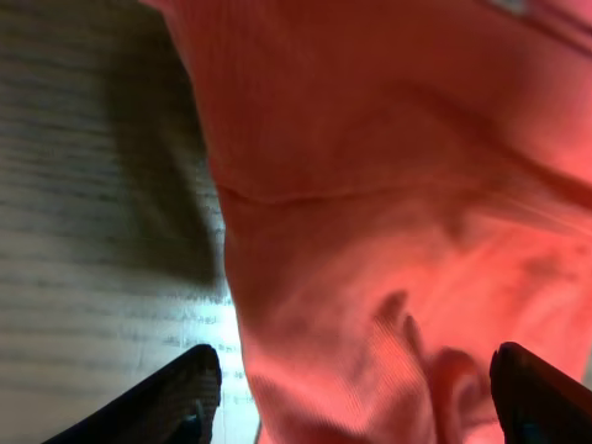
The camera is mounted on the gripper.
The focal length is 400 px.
### Tell me whether the red cloth seen at (445,211) sits left of the fingers.
A. Yes
B. No
B

### In the direction the gripper is pointing, how far off is the red cloth seen at (445,211)?
A. 0.060m
B. 0.021m
C. 0.100m
D. 0.035m
D

### how far is the red cloth seen at (445,211) off the gripper line vertically in the hand cam
A. 0.024m up
B. 0.024m down
A

